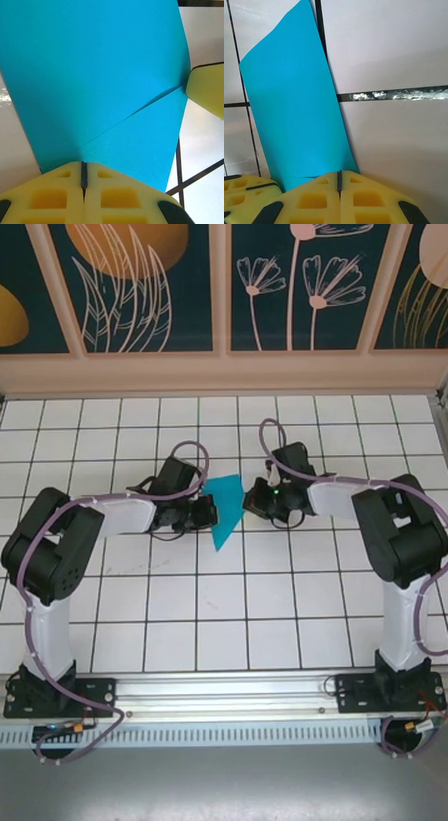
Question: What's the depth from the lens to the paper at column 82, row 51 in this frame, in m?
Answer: 0.094m.

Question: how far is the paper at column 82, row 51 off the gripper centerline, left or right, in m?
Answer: Left: 0.001m.

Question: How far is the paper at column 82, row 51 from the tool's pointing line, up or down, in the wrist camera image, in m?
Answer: Up: 0.044m.

